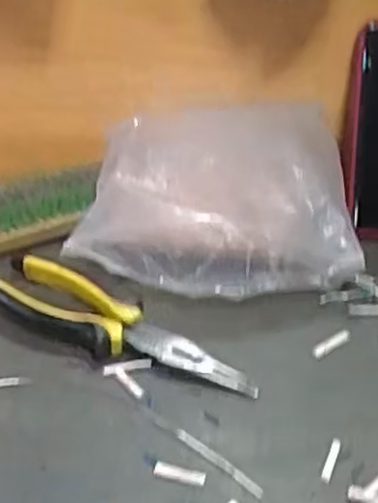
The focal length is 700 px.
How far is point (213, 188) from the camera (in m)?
0.478
